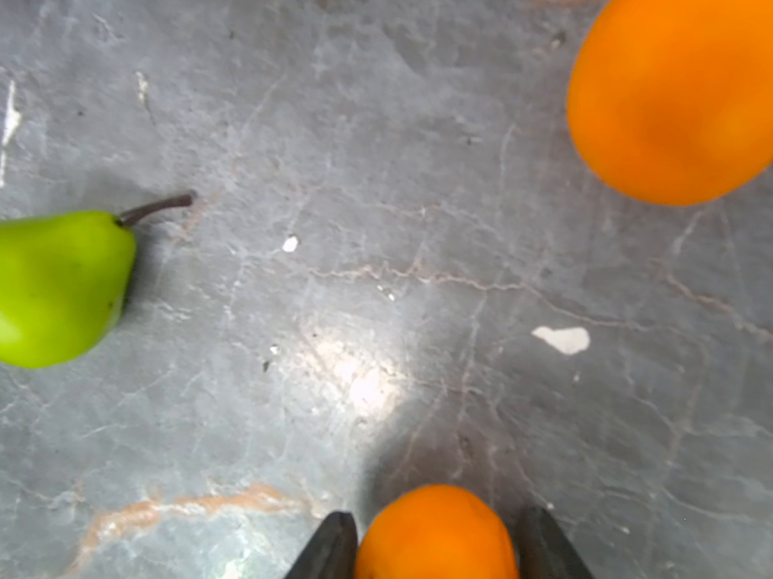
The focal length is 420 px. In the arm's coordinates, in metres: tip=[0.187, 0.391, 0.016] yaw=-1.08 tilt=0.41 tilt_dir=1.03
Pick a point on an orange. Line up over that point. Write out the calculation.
Orange: at (437, 573)
Where the gripper would land: (430, 530)
Error right in the picture ≈ 0.005 m
Error up in the picture ≈ 0.007 m (measured in the arm's xy plane; from this camera angle, the point appears below the landing spot)
Picture right, in the arm's axes = (cos(yaw), sin(yaw)) = (cos(-1.08), sin(-1.08)) = (0.471, -0.882)
Picture up, in the arm's axes = (-sin(yaw), cos(yaw)) = (0.882, 0.471)
Move = error right × picture right + error up × picture up = 0.005 × (0.471, -0.882) + 0.007 × (0.882, 0.471) = (0.009, -0.001) m
Target = tip + move = (0.187, 0.391) + (0.009, -0.001) = (0.196, 0.390) m
Distance to move = √(0.009² + (-0.001)²) = 0.009 m
Lined up before moving (within 0.02 m)? 0.009 < 0.02, so yes
